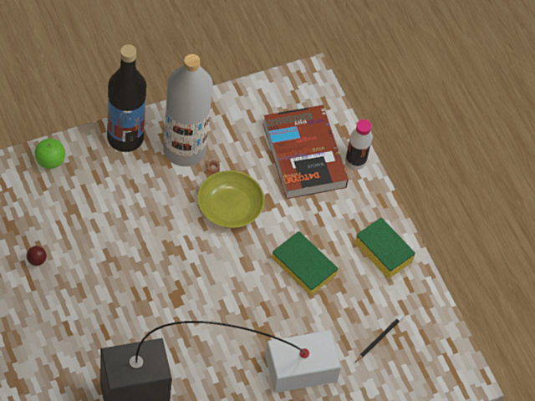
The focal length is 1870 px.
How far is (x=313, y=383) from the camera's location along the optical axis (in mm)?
3566

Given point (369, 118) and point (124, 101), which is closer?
point (124, 101)

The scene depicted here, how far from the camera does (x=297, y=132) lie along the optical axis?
384.3cm

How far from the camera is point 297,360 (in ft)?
11.592

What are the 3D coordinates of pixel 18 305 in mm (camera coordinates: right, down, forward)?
(-482, 203, 3617)

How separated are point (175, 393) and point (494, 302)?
147.2 cm

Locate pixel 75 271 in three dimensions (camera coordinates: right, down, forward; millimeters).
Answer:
(-377, 140, 3666)

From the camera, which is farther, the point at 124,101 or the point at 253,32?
the point at 253,32

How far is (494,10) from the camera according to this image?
530.0 cm

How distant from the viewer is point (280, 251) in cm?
369.9

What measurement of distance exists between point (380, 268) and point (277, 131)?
1.204 ft

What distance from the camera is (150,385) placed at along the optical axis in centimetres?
340.3

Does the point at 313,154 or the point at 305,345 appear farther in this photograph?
the point at 313,154

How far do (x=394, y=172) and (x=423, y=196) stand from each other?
0.103 m

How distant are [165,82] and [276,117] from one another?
49.65 inches

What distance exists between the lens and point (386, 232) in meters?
3.731

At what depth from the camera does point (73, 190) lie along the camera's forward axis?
3.762 metres
